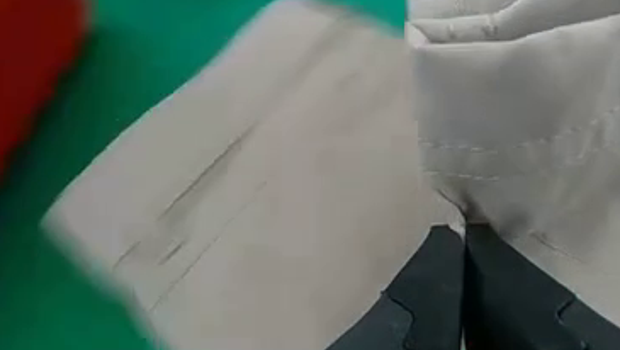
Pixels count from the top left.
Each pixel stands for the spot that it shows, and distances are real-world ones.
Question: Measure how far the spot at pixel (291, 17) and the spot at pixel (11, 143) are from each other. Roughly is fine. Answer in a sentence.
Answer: The spot at pixel (11, 143) lies at a distance from the spot at pixel (291, 17) of about 20 centimeters.

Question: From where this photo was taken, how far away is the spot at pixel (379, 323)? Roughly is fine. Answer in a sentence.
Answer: From where the picture was taken, the spot at pixel (379, 323) is about 7 centimeters away.

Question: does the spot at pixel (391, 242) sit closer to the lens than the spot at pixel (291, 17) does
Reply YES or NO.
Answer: YES

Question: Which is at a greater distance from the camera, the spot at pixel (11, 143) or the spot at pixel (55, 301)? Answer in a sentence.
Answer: Between the spot at pixel (11, 143) and the spot at pixel (55, 301), the object deeper in the scene is the spot at pixel (11, 143).

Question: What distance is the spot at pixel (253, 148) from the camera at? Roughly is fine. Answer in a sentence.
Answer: The spot at pixel (253, 148) sits 34 centimeters from the camera.

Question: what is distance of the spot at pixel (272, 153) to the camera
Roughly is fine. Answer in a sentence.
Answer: From where the picture was taken, the spot at pixel (272, 153) is about 33 centimeters away.

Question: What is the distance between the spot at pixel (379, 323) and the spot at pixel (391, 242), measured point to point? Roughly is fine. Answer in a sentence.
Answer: The estimated distance from the spot at pixel (391, 242) to the spot at pixel (379, 323) is 21 centimeters.

